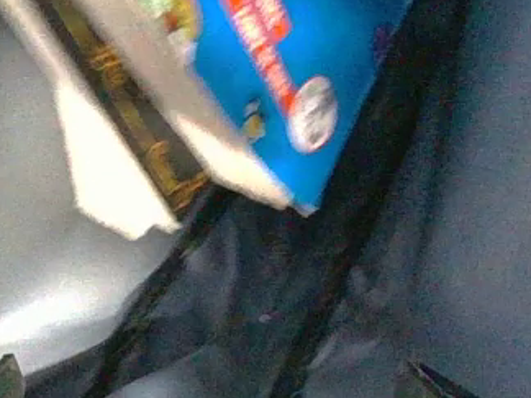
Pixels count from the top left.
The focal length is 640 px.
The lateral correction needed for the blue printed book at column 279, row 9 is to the right.
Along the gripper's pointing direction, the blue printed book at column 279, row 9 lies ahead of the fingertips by nine centimetres.
